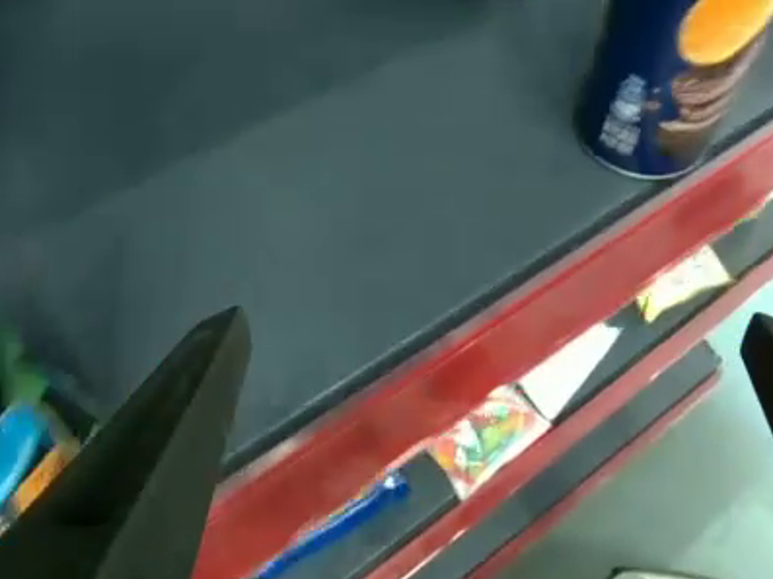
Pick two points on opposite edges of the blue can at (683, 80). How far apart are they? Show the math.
Real span ≈ 6.1 cm
Edges: (597, 52), (732, 96)
Span in the image = √((732 - 597)² + (96 - 52)²) = 142 px
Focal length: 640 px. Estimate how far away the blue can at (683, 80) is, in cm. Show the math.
Depth = focal length · real span / span in the image = 640 · 6.1 / 142 = 27.5 cm
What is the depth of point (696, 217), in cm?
32.1
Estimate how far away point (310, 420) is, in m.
0.243
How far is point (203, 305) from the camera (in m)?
0.263
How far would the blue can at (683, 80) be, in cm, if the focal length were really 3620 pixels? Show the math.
Depth = focal length · real span / span in the image = 3620 · 6.1 / 142 = 155.5 cm
